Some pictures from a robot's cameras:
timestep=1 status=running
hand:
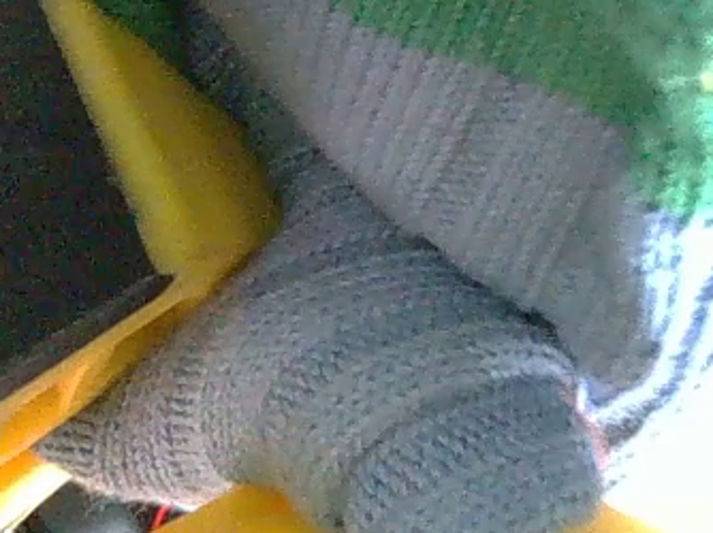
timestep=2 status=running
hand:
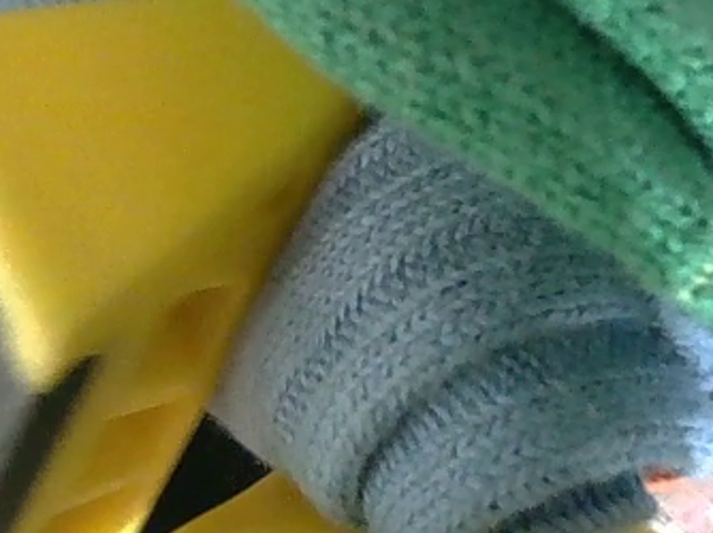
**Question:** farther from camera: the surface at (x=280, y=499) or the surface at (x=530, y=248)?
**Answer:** surface at (x=280, y=499)

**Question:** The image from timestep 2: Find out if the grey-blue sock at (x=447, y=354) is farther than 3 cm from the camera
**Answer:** Yes

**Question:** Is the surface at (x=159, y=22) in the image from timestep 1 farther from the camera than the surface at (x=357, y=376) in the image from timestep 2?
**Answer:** Yes

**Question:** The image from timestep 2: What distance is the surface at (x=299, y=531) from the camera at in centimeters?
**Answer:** 7.6

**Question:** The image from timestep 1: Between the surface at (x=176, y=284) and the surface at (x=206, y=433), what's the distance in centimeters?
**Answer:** 1.4

